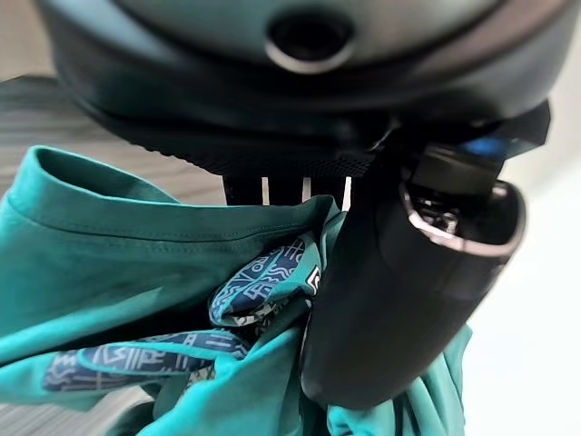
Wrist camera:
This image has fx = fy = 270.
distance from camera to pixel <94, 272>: 81 millimetres.
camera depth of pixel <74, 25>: 40 millimetres.
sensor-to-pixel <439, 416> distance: 95 millimetres.
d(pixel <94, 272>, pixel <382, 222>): 82 millimetres.
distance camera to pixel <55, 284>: 80 millimetres.
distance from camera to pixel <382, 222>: 56 millimetres.
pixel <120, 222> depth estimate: 78 millimetres.
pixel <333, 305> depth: 68 millimetres.
